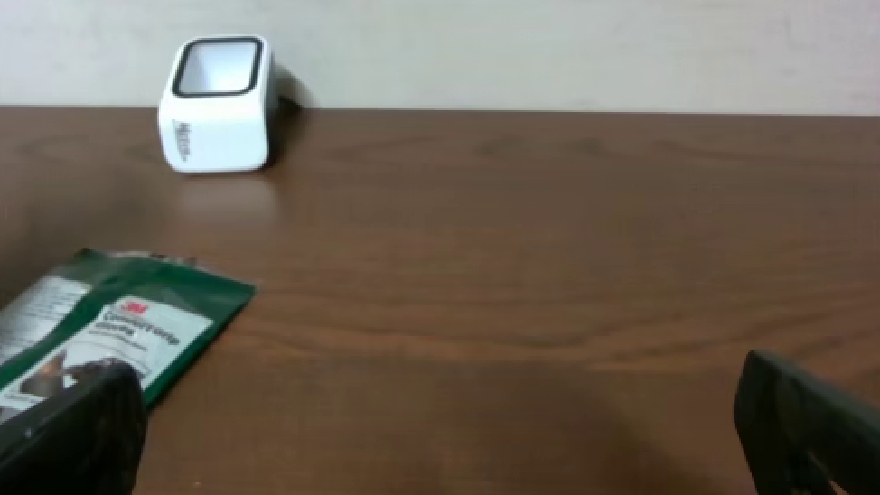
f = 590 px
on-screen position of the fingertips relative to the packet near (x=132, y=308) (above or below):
Below.
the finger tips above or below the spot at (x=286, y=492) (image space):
Above.
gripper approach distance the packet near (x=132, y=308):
20 cm.
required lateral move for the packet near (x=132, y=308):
Left.
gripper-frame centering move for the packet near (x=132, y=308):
17 cm left and 13 cm down.
